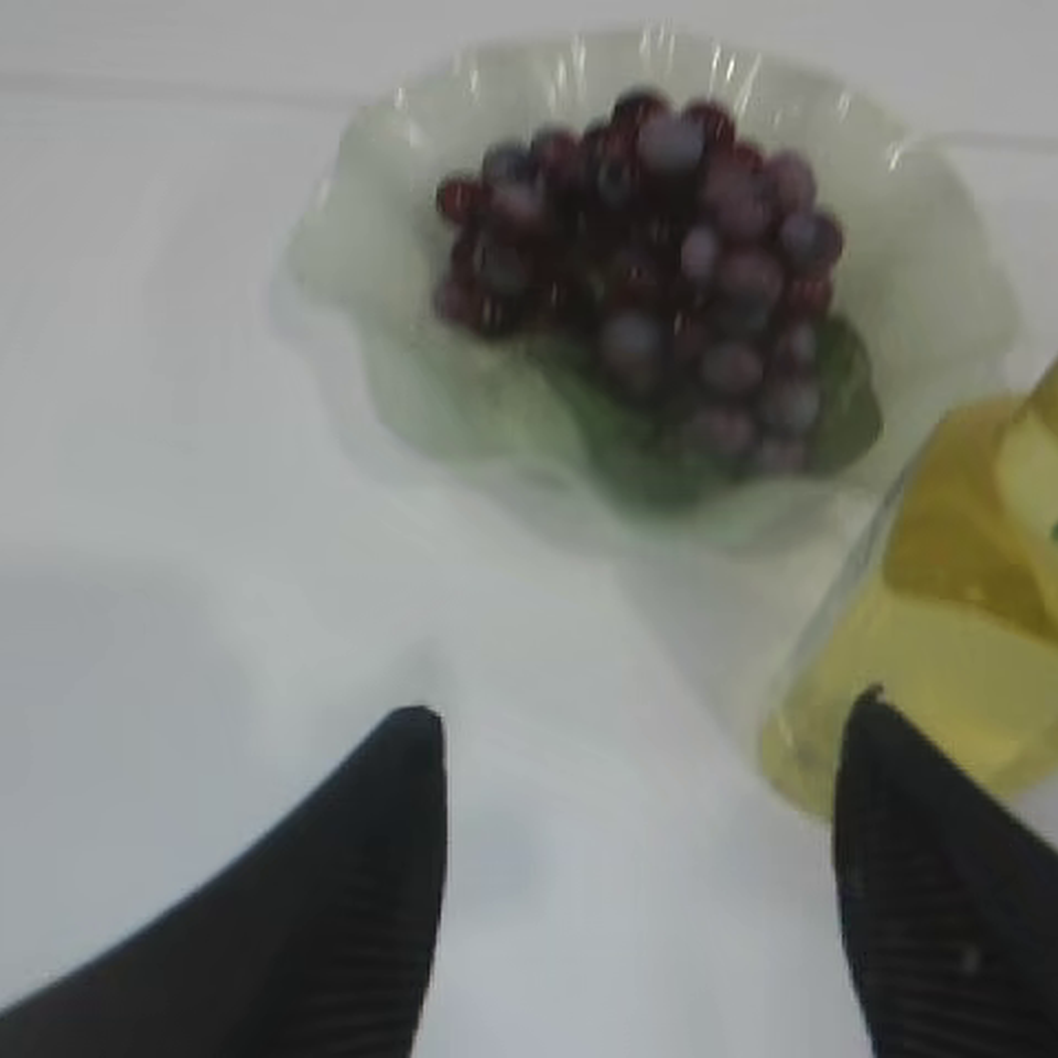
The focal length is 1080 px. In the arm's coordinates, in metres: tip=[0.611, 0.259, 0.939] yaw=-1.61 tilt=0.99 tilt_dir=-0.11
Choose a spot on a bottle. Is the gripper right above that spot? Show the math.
Bottle: pixel (1019, 638)
Going straight down, the gripper lands at: (550, 1044)
Gap right in the image ≈ 0.071 m
Gap up in the image ≈ 0.047 m
Image right, in the arm's axes = (cos(yaw), sin(yaw)) = (cos(-1.61), sin(-1.61)) = (-0.039, -0.999)
Image up, in the arm's axes = (-sin(yaw), cos(yaw)) = (0.999, -0.039)
Move = gap right · image right + gap up · image up = 0.071 · (-0.039, -0.999) + 0.047 · (0.999, -0.039) = (0.044, -0.073) m
Target = tip + move = (0.611, 0.259) + (0.044, -0.073) = (0.655, 0.186) m
Distance to move = √(0.044² + (-0.073)²) = 0.085 m
Lined up (within 0.02 m)? 0.085 ≥ 0.02, so no
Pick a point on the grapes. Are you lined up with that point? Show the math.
Grapes: pixel (668, 265)
Going straight down, the gripper lands at: (550, 1044)
Gap right in the image ≈ 0.019 m
Gap up in the image ≈ 0.194 m
Image right, in the arm's axes = (cos(yaw), sin(yaw)) = (cos(-1.61), sin(-1.61)) = (-0.039, -0.999)
Image up, in the arm's axes = (-sin(yaw), cos(yaw)) = (0.999, -0.039)
Move = gap right · image right + gap up · image up = 0.019 · (-0.039, -0.999) + 0.194 · (0.999, -0.039) = (0.193, -0.027) m
Target = tip + move = (0.611, 0.259) + (0.193, -0.027) = (0.804, 0.232) m
Distance to move = √(0.193² + (-0.027)²) = 0.195 m
Lined up (within 0.02 m)? 0.195 ≥ 0.02, so no
